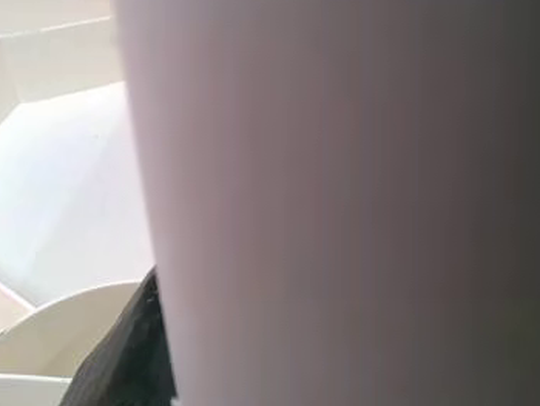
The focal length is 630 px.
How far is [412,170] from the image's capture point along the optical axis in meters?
0.044

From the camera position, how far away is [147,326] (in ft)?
0.230

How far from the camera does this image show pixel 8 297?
0.161 m

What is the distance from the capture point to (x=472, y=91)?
4.1 cm

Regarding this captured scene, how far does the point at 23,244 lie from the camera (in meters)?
0.199

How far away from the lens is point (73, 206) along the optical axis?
0.715 ft

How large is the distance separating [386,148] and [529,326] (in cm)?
1.9

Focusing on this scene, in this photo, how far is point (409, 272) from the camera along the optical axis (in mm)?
48

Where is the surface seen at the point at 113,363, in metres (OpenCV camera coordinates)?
(-0.016, 0.017, 0.068)

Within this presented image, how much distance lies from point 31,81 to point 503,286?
0.275m

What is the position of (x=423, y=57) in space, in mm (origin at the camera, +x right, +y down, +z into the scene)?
(10, -10, 41)

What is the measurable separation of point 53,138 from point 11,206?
0.050 metres

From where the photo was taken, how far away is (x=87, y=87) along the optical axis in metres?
0.293

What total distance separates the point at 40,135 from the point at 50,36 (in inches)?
2.11

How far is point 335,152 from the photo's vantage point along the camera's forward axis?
0.148 ft

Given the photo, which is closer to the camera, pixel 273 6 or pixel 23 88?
pixel 273 6

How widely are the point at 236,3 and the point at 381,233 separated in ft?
0.065

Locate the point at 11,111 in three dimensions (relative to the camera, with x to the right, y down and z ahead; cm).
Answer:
(-11.2, -4.0, 27.7)

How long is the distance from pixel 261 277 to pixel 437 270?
14 millimetres

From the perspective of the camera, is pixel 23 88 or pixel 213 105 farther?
pixel 23 88

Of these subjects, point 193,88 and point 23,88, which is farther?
point 23,88
